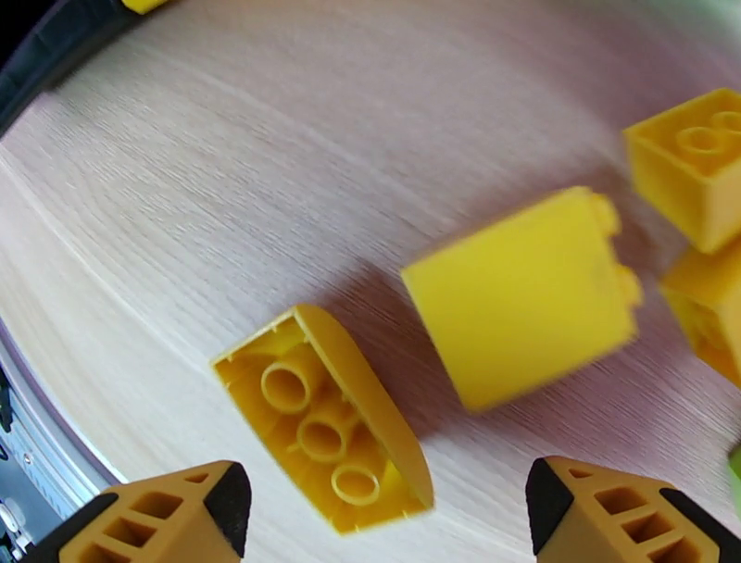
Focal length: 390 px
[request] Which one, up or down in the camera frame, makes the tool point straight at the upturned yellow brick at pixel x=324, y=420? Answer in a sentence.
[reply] To face the upturned yellow brick at pixel x=324, y=420 head-on, the arm should shift in its camera frame up.
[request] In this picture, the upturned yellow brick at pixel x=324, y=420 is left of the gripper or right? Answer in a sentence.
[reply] The upturned yellow brick at pixel x=324, y=420 lies to the gripper's left.
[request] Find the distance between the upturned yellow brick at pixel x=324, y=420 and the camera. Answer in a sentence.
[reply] The z-distance from the camera to the upturned yellow brick at pixel x=324, y=420 is 0.09m.
